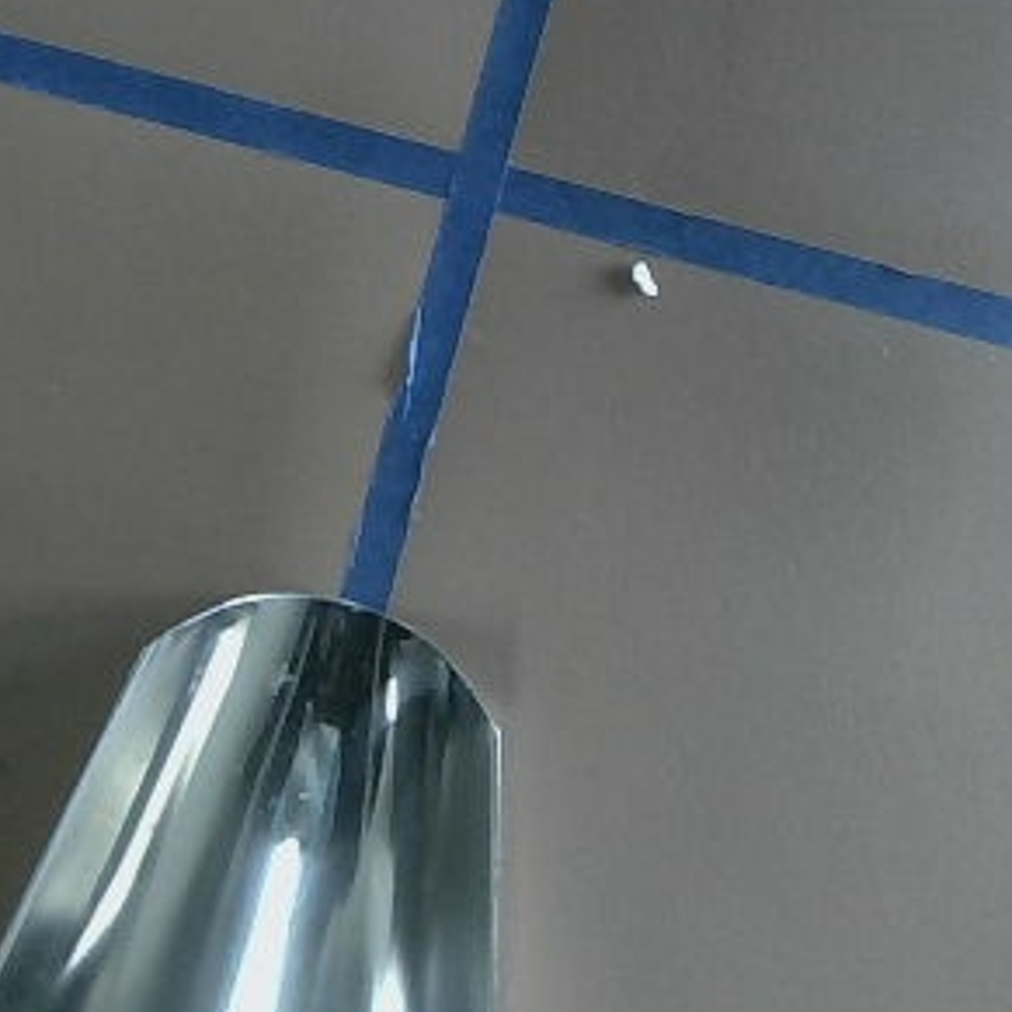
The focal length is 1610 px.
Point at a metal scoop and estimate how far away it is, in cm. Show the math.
Position in the image: (241, 975)
Edges: (33, 885), (492, 885)
Size in pixels = 492 - 33 = 459 px
True size ≈ 8.7 cm
Distance from the camera = focal length × true size / size in pixels = 1610 × 8.7 / 459 = 30.5 cm
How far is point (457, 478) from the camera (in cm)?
32.6
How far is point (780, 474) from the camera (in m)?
0.33
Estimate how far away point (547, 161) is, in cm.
32.9
